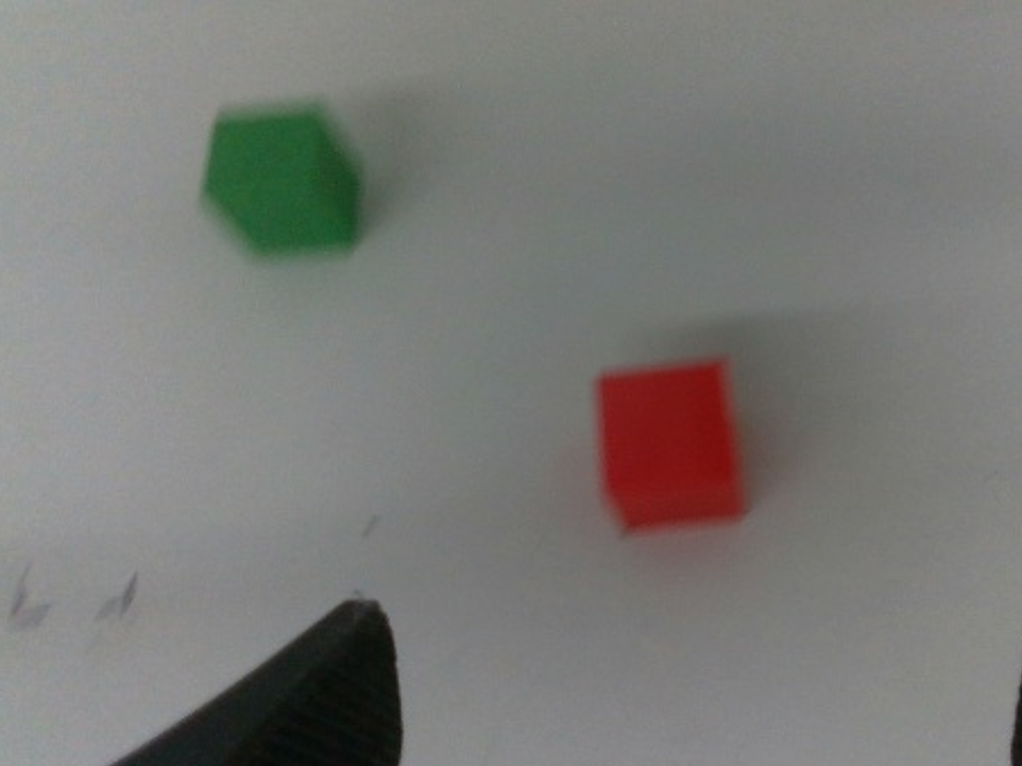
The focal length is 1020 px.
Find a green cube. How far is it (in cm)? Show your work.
Position in the image: (279, 184)
Opposite edges: (204, 185), (358, 179)
Span in the image = √((358 − 204)² + (185 − 179)²) = 154 px
Actual span ≈ 6.7 cm
Depth = focal length × actual span / span in the image = 1020 × 6.7 / 154 = 44.4 cm
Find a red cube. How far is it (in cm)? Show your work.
Position in the image: (667, 433)
Opposite edges: (659, 369), (677, 522)
Span in the image = √((677 − 659)² + (522 − 369)²) = 154 px
Actual span ≈ 6.1 cm
Depth = focal length × actual span / span in the image = 1020 × 6.1 / 154 = 40.4 cm
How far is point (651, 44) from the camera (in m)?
0.51
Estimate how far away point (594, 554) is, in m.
0.41
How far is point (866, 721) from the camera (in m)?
0.38
